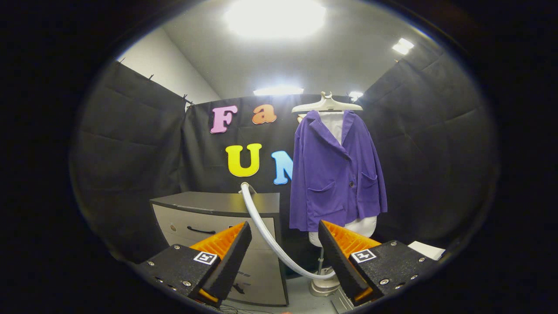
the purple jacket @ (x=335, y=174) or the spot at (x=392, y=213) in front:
purple jacket @ (x=335, y=174)
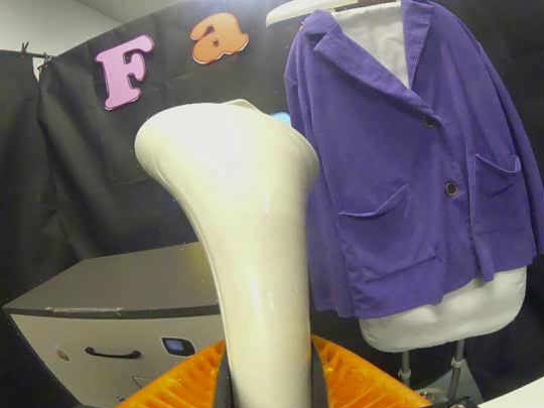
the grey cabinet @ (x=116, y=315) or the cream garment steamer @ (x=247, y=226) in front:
cream garment steamer
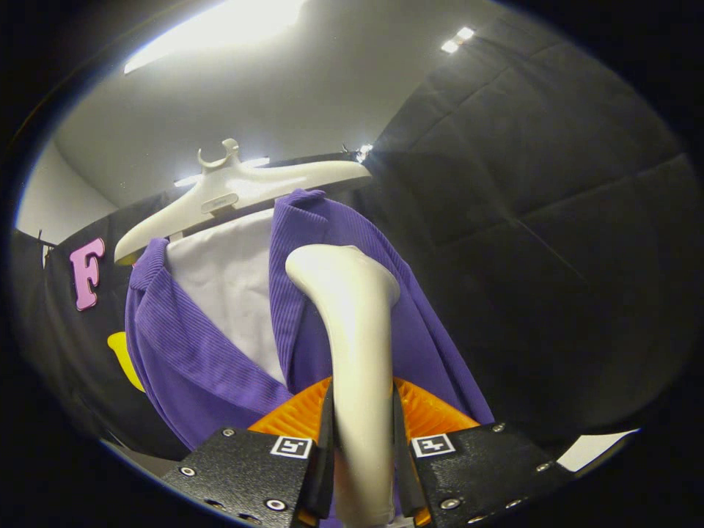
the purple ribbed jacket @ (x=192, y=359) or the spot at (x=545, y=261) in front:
purple ribbed jacket @ (x=192, y=359)
